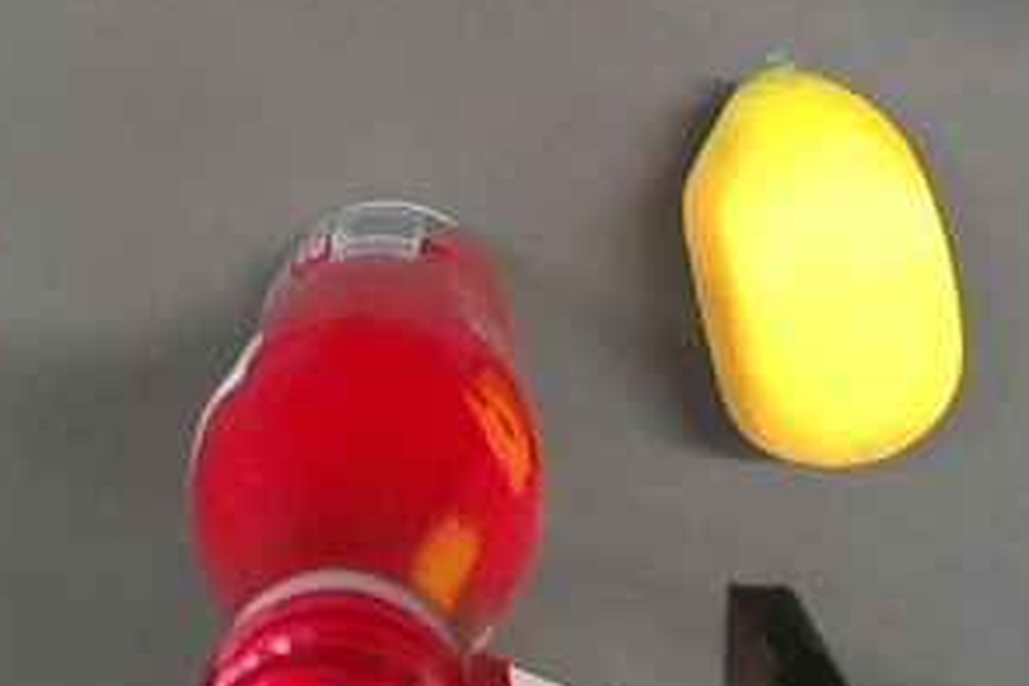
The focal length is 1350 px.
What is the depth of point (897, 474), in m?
0.313
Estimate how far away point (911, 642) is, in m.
0.318
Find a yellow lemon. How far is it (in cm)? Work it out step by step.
Pixel: (810, 218)
Edges: (771, 65), (869, 459)
Apparent size = √((869 − 771)² + (459 − 65)²) = 406 px
Physical size ≈ 8.2 cm
Distance from the camera = focal length × physical size ÷ apparent size = 1350 × 8.2 ÷ 406 = 27.3 cm
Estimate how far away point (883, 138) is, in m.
0.266
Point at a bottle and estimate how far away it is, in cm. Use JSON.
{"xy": [369, 467], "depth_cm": 16.9}
